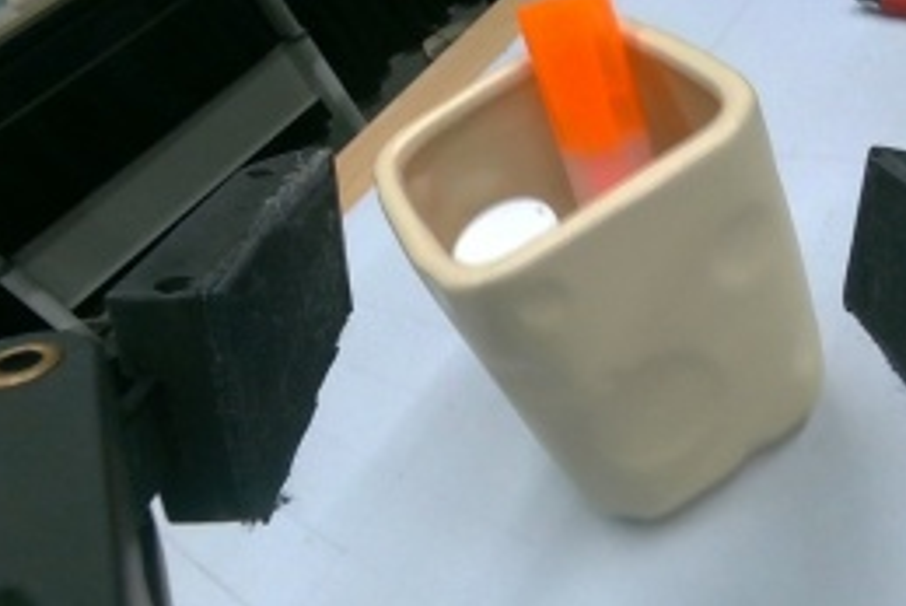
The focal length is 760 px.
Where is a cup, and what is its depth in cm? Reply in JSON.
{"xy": [641, 338], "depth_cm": 16.6}
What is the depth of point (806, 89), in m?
0.33
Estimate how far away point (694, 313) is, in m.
0.17
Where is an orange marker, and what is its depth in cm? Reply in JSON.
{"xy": [585, 82], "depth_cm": 19.3}
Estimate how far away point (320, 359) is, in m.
0.10
